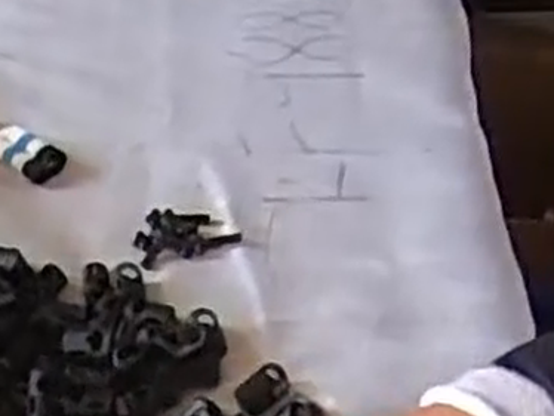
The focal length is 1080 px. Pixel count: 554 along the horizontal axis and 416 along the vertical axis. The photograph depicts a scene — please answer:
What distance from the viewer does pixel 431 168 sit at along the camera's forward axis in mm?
507

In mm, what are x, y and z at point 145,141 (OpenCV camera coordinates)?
(-64, -33, 530)

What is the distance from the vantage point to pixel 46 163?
20.17 inches

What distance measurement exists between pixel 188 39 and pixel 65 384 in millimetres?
243

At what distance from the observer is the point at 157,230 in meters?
0.479

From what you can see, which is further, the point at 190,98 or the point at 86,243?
the point at 190,98

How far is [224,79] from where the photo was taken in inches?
22.12

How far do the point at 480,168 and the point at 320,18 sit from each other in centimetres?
13.5

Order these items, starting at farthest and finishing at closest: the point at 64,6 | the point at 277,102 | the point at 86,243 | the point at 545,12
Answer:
the point at 545,12
the point at 64,6
the point at 277,102
the point at 86,243

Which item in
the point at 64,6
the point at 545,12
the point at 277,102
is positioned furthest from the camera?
the point at 545,12

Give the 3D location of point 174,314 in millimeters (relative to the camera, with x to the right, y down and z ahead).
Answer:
(-41, 43, 436)

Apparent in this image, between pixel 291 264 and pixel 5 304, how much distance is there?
12.0 centimetres

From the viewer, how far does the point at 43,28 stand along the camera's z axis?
2.000 ft

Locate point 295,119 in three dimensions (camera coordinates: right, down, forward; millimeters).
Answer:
(9, -44, 536)

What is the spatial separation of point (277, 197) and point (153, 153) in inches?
2.74

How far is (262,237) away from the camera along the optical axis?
475mm

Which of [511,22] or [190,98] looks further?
[511,22]

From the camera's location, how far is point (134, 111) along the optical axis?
54.5 centimetres

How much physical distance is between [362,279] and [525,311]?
6.3 centimetres

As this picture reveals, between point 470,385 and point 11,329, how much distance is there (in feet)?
0.605

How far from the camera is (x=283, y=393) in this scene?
408mm

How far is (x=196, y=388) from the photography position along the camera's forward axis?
412 millimetres
